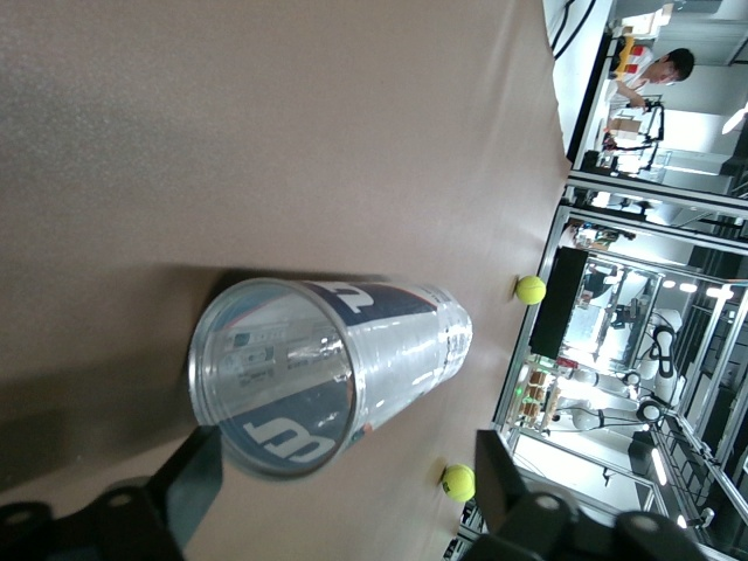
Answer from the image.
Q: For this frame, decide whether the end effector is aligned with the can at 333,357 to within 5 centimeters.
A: Yes
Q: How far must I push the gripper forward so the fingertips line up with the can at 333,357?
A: 1.5 inches
